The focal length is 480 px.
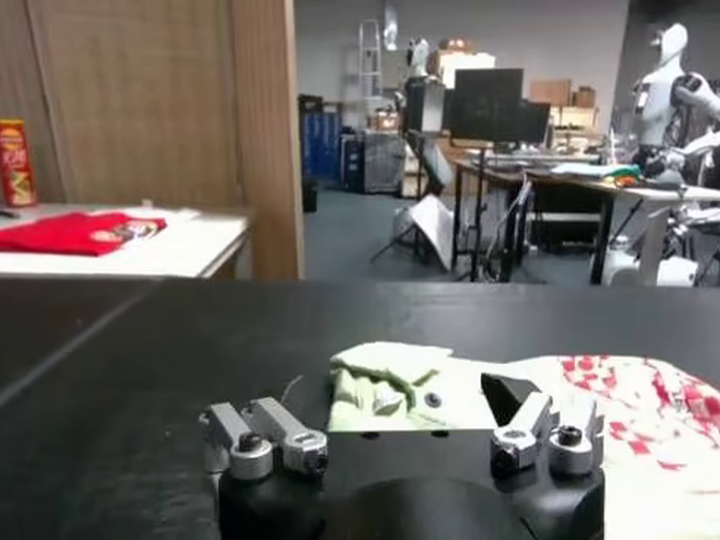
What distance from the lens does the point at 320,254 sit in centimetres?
369.4

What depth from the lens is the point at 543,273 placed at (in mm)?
3286

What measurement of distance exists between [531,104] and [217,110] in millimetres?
3168

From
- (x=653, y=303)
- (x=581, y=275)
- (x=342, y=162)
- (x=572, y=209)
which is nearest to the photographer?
(x=653, y=303)

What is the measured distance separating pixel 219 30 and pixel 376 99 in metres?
6.260

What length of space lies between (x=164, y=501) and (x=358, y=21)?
764.3 centimetres

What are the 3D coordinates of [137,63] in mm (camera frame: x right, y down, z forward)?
(-602, -556, 1318)

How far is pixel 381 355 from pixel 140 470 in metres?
0.215

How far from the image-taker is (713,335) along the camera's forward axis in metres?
0.536

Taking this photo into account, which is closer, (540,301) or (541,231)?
(540,301)

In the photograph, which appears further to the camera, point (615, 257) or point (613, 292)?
point (615, 257)

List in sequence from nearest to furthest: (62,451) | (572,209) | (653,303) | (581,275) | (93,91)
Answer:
(62,451)
(653,303)
(93,91)
(581,275)
(572,209)

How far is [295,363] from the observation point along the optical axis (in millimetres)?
475

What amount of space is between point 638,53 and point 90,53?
7970 mm

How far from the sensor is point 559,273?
3290mm

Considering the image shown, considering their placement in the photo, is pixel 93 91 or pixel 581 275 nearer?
pixel 93 91

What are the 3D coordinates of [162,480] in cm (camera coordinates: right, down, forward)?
(-13.1, 14.0, 32.2)

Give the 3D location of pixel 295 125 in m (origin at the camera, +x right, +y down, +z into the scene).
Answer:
(-0.137, -0.309, 1.038)

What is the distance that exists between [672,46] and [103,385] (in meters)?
3.062

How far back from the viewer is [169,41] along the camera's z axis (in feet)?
4.331

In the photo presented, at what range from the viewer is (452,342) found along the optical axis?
0.517 m

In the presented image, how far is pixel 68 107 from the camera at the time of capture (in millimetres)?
1313

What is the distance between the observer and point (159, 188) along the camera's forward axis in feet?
4.708
